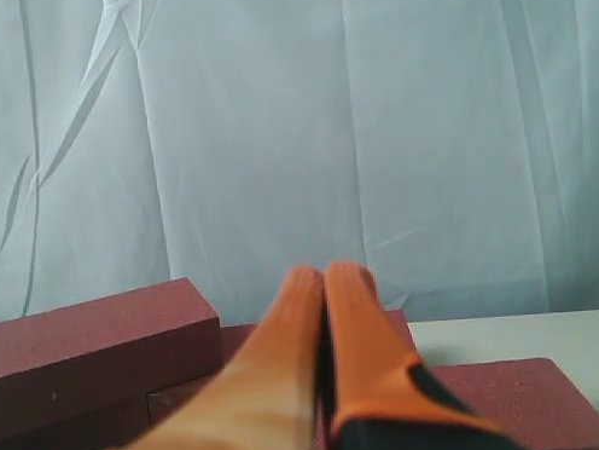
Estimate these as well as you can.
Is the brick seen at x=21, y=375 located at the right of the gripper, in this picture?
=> No
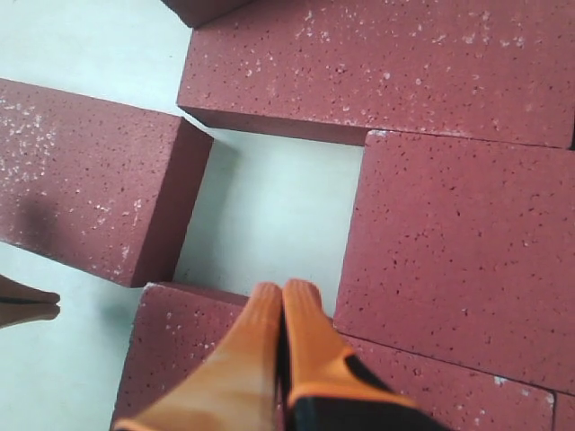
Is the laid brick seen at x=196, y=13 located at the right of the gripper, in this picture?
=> No
